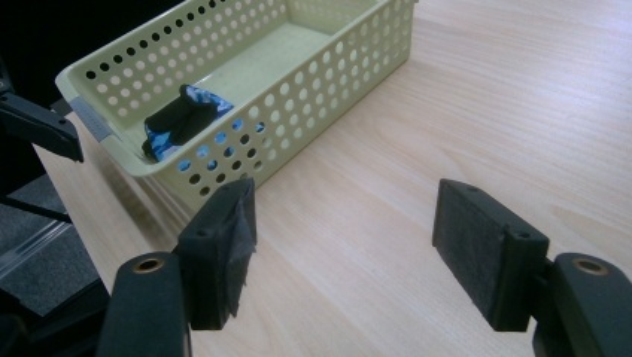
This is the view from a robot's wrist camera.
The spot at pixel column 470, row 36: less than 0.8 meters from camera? Yes
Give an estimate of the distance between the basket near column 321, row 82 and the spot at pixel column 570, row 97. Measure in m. 0.210 meters
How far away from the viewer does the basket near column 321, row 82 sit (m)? 0.262 meters
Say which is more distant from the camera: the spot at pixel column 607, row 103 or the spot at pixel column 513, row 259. The spot at pixel column 607, row 103
